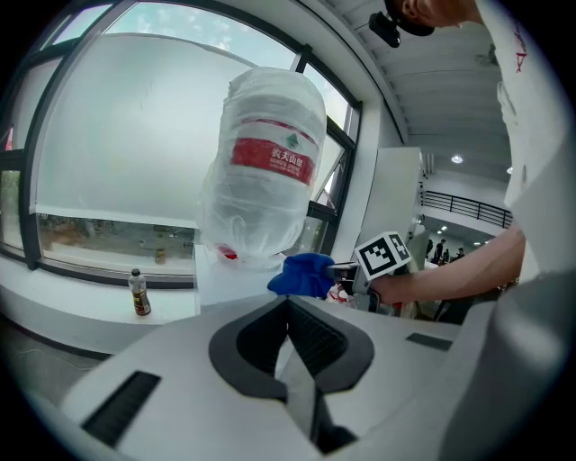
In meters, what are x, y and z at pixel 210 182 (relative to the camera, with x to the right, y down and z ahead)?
(-0.161, -0.100, 0.254)

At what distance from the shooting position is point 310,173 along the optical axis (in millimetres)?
292

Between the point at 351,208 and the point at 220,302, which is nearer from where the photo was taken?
the point at 220,302

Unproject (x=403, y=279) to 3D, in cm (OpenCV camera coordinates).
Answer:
(21.4, 9.1, 19.6)

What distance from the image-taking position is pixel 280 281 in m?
0.275

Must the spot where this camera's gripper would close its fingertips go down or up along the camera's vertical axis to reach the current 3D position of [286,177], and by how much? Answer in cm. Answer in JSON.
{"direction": "up", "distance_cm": 15.4}

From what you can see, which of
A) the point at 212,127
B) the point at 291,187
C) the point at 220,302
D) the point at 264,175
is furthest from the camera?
the point at 212,127

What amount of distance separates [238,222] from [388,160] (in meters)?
1.441

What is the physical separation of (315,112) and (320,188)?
1.300 metres

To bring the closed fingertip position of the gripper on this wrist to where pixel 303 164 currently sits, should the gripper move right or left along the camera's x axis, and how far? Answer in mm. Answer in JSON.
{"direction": "right", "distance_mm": 26}

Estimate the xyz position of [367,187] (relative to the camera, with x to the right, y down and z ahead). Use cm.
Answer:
(78.4, -41.4, 118.2)

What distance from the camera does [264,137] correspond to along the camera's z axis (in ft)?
0.717

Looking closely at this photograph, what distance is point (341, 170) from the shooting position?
136.2 cm

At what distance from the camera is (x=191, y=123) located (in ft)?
1.845

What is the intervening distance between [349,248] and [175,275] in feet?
4.841

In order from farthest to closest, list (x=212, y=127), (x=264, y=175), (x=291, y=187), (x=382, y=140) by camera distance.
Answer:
(x=382, y=140), (x=212, y=127), (x=291, y=187), (x=264, y=175)

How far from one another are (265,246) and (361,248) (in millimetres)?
190

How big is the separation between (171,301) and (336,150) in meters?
1.881

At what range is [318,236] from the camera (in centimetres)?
157.3

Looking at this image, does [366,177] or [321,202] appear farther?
[321,202]

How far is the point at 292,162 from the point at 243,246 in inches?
7.56

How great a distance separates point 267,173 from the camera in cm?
23.5

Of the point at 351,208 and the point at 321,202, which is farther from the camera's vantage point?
the point at 321,202

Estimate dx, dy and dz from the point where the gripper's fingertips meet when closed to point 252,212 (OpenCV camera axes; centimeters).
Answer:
(-7.3, -8.5, 13.7)

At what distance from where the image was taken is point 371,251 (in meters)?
0.217

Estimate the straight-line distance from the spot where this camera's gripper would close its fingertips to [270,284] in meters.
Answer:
0.174

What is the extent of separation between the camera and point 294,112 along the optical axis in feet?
0.711
